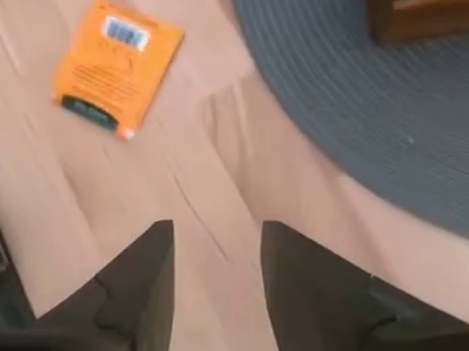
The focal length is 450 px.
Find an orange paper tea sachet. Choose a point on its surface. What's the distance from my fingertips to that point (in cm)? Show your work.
Where the fingertips would meet: pixel (224, 240), depth ≈ 10.9 cm
Orange paper tea sachet: pixel (117, 60), depth ≈ 28.6 cm
Ahead = object depth − fingertip depth = 28.6 − 10.9 = 17.7 cm
Right of the fingertips ≈ -5.0 cm
Down from the fingertips ≈ -8.3 cm
Distance = √(ahead² + right² + down²) = √(17.7² + (-5.0)² + (-8.3)²) = 20.2 cm
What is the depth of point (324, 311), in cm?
7.2
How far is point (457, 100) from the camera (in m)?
0.239
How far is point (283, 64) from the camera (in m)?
0.263
